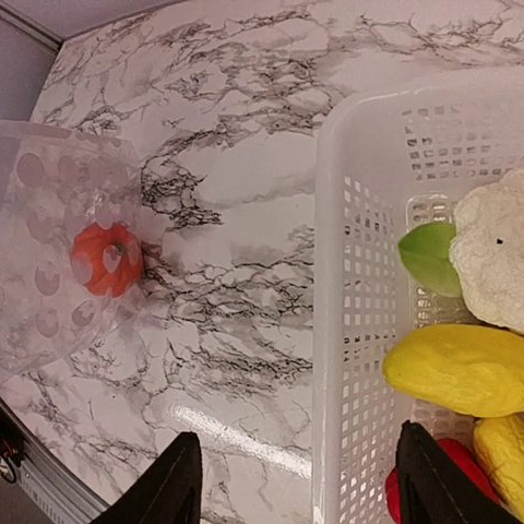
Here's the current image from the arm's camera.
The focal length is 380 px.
Query: If this image were projected onto a see-through screen, is the basket near (x=405, y=150) on the left or right for viewers on the projector's side?
Result: Right.
Query: If the basket near (x=405, y=150) were shoved to the left across the picture, would it head toward the middle or the edge?
Result: The middle.
